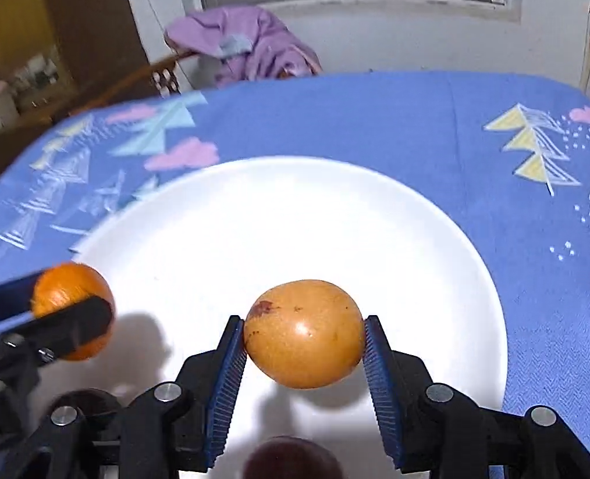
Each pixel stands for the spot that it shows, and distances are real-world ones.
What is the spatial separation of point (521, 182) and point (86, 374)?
1.114 feet

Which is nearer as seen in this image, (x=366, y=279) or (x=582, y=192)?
(x=366, y=279)

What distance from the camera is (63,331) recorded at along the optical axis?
0.11 meters

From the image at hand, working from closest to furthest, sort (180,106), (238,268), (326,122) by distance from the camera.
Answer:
(238,268)
(326,122)
(180,106)

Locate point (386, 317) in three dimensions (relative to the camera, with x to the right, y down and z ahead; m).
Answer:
(0.049, 0.042, 0.185)

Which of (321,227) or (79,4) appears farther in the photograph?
(79,4)

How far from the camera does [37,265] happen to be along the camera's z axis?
27.1cm

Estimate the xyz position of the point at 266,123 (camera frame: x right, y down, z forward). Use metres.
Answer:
(-0.029, -0.119, 0.354)

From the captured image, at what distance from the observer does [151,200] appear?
0.24 meters

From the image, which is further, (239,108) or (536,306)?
(239,108)

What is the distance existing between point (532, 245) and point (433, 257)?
87 mm

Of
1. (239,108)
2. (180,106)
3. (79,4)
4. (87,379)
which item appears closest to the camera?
(87,379)

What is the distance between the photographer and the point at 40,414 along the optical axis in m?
0.14

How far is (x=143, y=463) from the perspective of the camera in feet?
0.18

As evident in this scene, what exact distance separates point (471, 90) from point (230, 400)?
40.5 cm

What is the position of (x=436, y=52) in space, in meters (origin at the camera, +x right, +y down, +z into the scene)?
(0.467, -0.626, 1.010)

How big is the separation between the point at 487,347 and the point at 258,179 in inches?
7.15

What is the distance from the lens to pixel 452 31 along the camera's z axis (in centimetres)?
94.6

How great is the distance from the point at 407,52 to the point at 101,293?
119.5 cm

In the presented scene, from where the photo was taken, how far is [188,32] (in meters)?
0.88

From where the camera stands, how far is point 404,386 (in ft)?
0.27

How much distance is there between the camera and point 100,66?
1.00 meters

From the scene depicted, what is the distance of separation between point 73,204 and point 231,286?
23.4 cm
